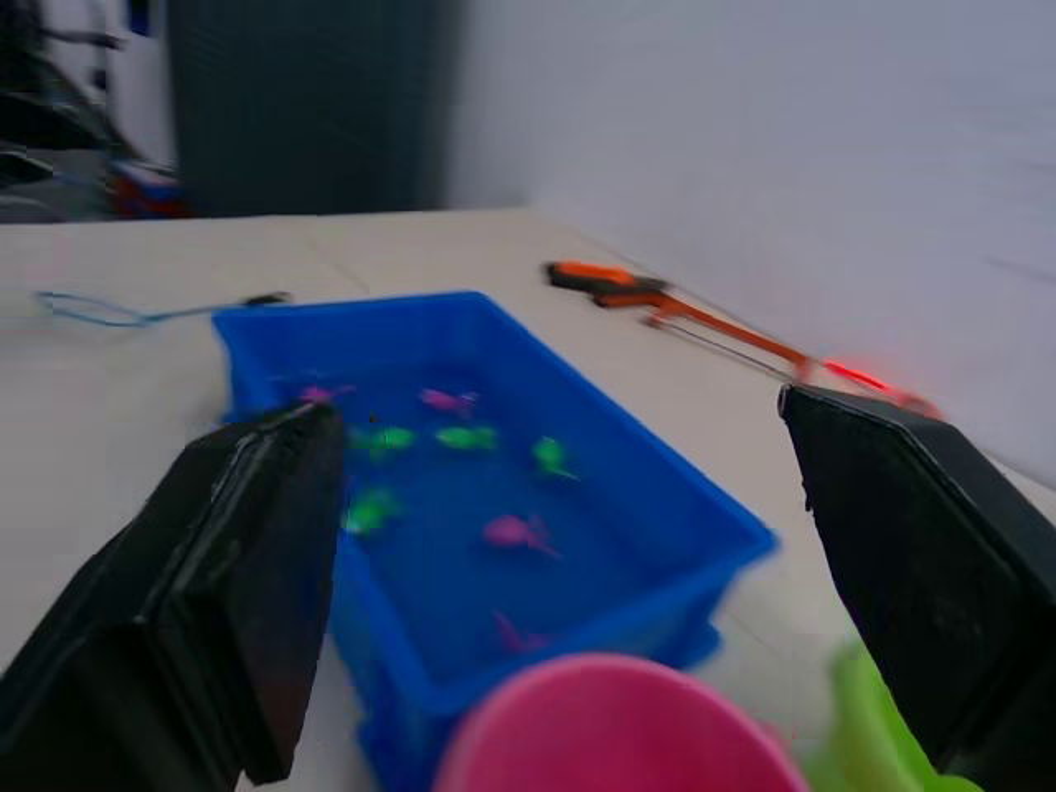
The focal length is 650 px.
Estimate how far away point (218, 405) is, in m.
0.426
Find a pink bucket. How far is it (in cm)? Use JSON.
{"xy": [672, 735], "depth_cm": 22.0}
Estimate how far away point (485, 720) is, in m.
0.193
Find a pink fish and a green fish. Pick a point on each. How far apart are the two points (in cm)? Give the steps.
Pink fish: at (507, 532), depth ≈ 36.9 cm
Green fish: at (464, 438), depth ≈ 43.2 cm
Offset across the image ≈ 5.7 cm
Depth offset = 43.2 − 36.9 = 6.3 cm
Straight-line distance = √(offset across the image² + depth offset²) = √(5.7² + 6.3²) = 8.5 cm
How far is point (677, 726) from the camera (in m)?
0.219
